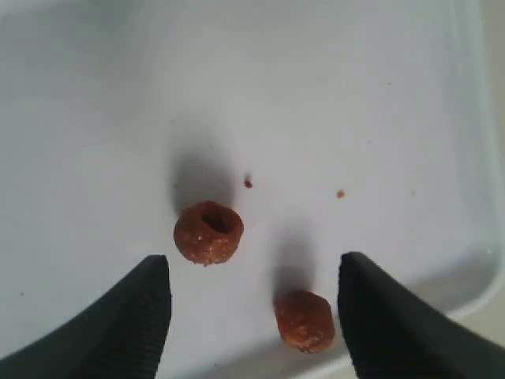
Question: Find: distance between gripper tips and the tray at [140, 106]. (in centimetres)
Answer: ~7.9 centimetres

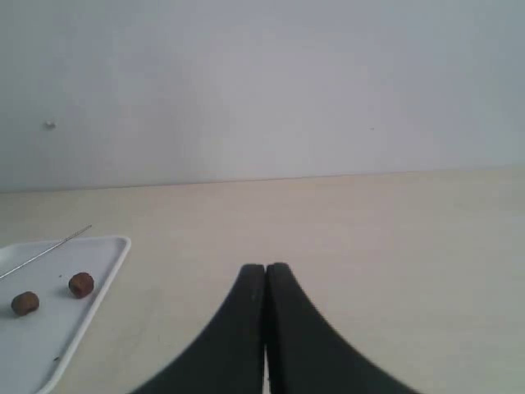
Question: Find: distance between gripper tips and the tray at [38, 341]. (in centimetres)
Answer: ~37.0 centimetres

